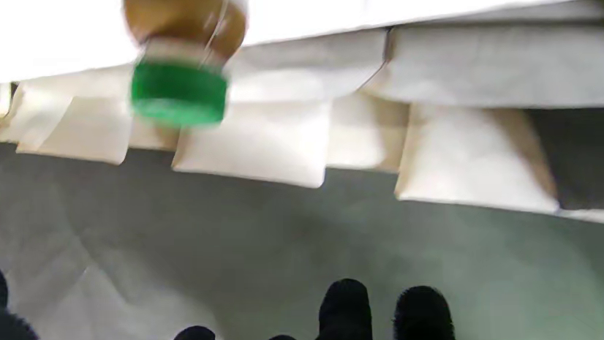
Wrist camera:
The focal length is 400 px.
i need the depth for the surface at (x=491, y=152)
61.3 cm
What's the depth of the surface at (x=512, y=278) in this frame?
58.7 cm
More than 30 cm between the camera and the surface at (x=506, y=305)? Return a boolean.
true
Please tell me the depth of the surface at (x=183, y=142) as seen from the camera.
78.2 cm
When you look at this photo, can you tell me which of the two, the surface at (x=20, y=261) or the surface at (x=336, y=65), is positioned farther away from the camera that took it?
the surface at (x=20, y=261)
